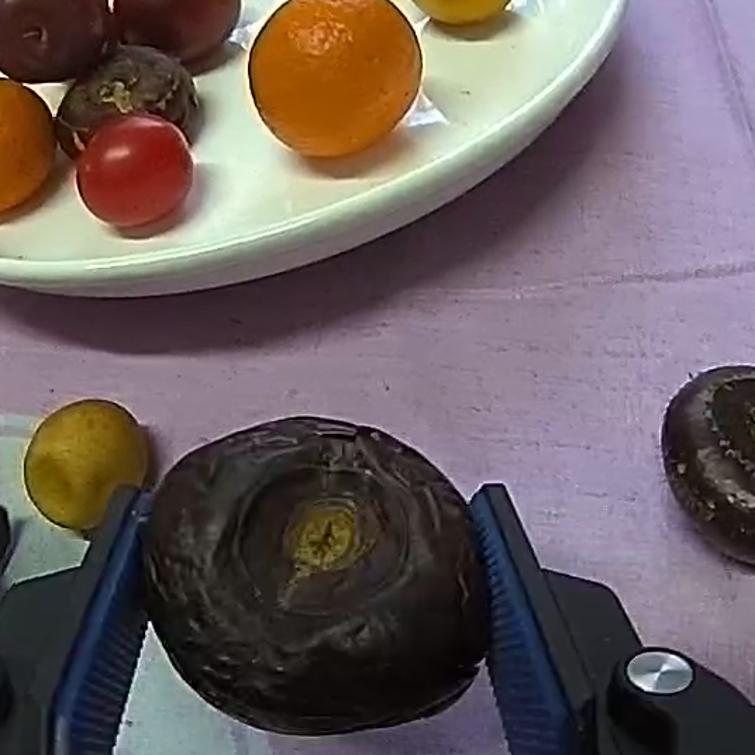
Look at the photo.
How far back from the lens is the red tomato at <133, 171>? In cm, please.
about 21.6 centimeters
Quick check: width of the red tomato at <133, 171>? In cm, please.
about 3.0 centimeters
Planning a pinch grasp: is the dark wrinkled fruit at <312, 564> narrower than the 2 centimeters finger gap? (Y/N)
N
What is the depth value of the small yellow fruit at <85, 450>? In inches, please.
about 6.7 inches
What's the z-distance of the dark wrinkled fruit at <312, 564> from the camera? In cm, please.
about 10.2 centimeters
